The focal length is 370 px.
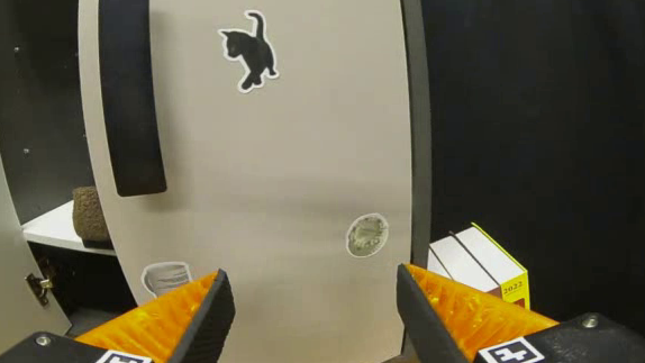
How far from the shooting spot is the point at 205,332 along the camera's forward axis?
11.8 centimetres

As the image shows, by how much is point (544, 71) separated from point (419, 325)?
0.903 meters

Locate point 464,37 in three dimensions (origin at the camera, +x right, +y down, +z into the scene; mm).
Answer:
(348, -370, 744)

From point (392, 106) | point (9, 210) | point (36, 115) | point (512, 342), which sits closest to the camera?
point (512, 342)

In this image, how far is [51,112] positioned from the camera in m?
0.450

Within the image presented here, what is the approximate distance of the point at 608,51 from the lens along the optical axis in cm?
65.8

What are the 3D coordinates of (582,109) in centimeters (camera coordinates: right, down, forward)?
(71.4, -17.2, 77.8)

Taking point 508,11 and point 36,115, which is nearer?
point 36,115

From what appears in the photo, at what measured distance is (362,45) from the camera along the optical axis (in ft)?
0.868

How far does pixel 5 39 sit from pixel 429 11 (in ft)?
2.797

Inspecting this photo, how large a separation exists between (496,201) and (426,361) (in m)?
0.852

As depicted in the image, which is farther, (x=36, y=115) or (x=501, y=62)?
(x=501, y=62)

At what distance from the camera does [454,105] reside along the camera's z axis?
31.20 inches

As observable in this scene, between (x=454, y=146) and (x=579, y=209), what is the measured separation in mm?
464

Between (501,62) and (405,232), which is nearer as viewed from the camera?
(405,232)

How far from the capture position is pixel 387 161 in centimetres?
30.4

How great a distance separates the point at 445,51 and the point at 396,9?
1.866 feet

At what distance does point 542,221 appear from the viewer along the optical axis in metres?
0.870

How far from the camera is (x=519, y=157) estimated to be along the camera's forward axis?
82.3cm

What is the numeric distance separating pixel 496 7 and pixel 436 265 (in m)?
0.709

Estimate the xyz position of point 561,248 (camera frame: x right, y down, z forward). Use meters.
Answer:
(0.702, 0.273, 0.892)

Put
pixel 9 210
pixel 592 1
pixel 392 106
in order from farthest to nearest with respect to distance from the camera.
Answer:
1. pixel 592 1
2. pixel 9 210
3. pixel 392 106

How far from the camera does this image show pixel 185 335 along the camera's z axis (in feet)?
0.348
